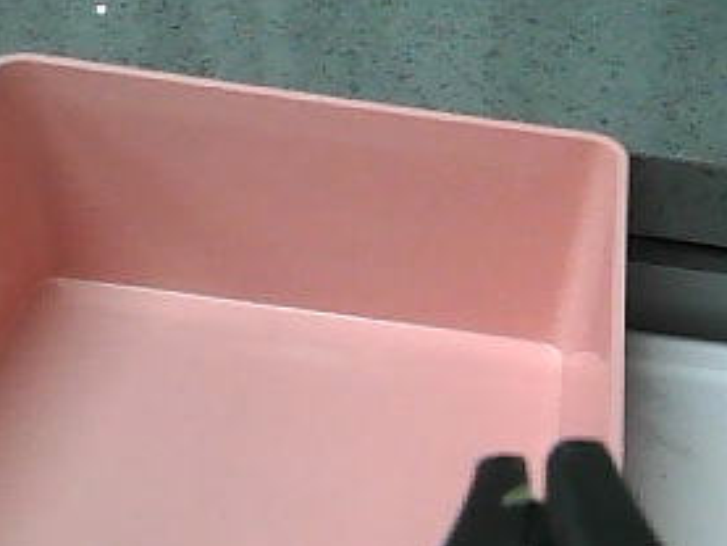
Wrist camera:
what depth is the point at 544,497 at
Roughly is fine. Tell me briefly.

Roughly 11 centimeters.

Depth estimate for the point at 660,11, please. Roughly is fine. Tell me briefly.

Maybe 59 centimeters.

What depth would a depth sensor at the camera report for the point at 544,429? Roughly is fine. Tell me briefly.

About 49 centimeters from the camera.

Checking: how far is the point at 300,442 from my camera right now? Roughly is fine. Tell me briefly.

Close to 48 centimeters.

